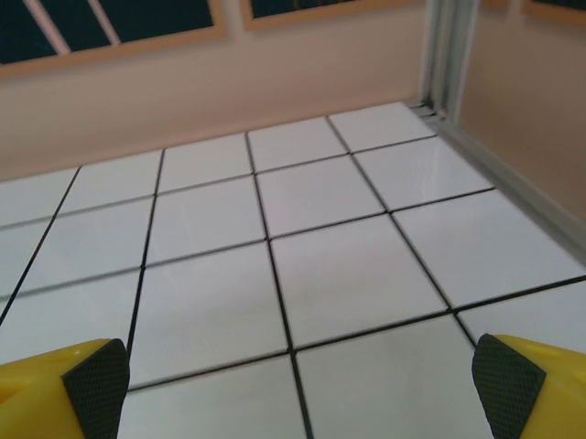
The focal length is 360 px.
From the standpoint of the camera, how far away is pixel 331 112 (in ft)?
1.562

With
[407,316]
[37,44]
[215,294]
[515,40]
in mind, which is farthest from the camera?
[37,44]

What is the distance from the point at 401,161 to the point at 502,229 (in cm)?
11.7

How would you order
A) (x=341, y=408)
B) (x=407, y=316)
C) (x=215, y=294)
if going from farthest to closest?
1. (x=215, y=294)
2. (x=407, y=316)
3. (x=341, y=408)

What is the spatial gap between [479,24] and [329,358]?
40.3 centimetres

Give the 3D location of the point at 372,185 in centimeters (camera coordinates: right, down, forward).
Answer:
(7.2, -3.5, 32.8)

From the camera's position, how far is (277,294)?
9.69 inches

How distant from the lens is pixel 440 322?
0.214 meters

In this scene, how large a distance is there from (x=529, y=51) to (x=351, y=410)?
358 mm

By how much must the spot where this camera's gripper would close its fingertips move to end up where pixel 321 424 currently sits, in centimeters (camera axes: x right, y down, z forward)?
(1.2, 6.6, 8.6)

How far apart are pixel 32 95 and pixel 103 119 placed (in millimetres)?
74

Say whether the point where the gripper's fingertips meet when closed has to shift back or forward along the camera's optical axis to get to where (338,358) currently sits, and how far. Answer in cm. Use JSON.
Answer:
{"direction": "forward", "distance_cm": 11.2}

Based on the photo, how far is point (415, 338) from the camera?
0.685ft

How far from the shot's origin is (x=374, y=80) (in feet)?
1.526

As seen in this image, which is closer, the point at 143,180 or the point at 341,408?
the point at 341,408

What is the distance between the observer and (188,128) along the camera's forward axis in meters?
0.454

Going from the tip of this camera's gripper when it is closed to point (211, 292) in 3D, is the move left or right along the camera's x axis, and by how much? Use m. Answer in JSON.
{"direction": "left", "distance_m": 0.059}

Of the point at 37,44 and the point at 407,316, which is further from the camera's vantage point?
the point at 37,44

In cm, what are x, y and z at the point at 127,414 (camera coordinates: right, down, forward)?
(-9.1, 10.5, 19.7)

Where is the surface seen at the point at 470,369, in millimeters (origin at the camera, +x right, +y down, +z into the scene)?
(95, 78, 191)

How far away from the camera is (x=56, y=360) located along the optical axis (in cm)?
7.8

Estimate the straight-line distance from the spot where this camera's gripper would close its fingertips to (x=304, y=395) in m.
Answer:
0.114

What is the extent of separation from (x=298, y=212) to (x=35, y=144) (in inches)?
13.67

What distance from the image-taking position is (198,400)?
7.74 inches

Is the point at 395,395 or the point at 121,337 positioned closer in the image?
the point at 395,395

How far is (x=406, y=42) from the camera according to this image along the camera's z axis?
1.467 feet

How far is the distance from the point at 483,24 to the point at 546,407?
444 millimetres
